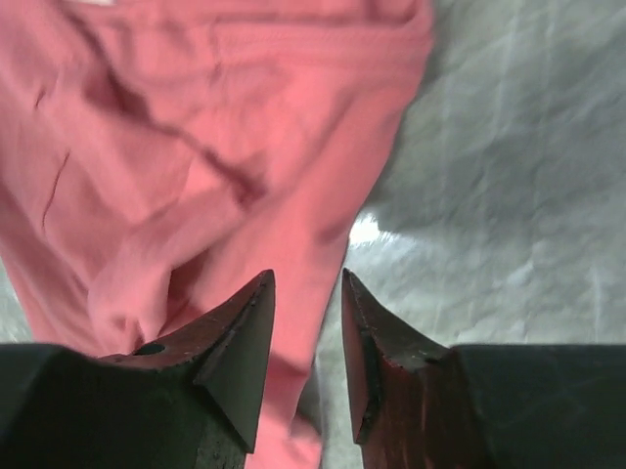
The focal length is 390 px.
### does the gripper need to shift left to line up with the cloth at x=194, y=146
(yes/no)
Yes

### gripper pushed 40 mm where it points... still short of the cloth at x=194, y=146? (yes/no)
Yes

